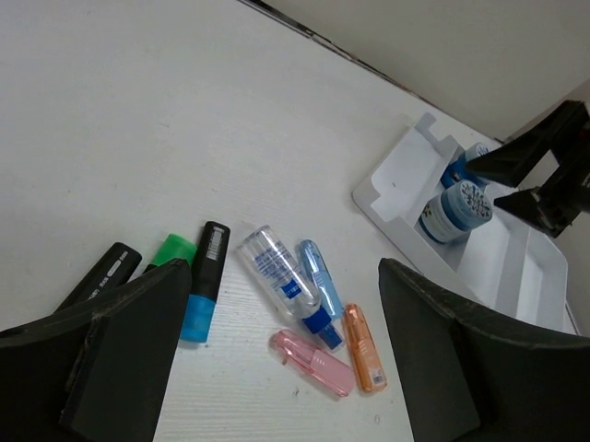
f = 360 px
1. Is the spot at (450, 270) in front of the spot at (214, 318), as seen from the camera? (Y/N)
N
2. What depth would a depth sensor at the camera report for the spot at (344, 46) (inches)?
around 25.5 in
3. Can you tell me whether the spot at (111, 153) or the spot at (538, 242) is closer to the camera?
the spot at (111, 153)
4. Would the spot at (76, 261) be more than 5 in from the camera in this shot? (Y/N)
Y
5. Estimate the camera's range to the spot at (85, 189). In inches, please.
around 11.4 in
6. What's the as-the-crow-flies distance from the spot at (85, 189) to the spot at (214, 318) (inches)?
around 5.8 in
7. Q: distance between the spot at (111, 153) and the spot at (538, 242) (inches)?
around 26.5 in
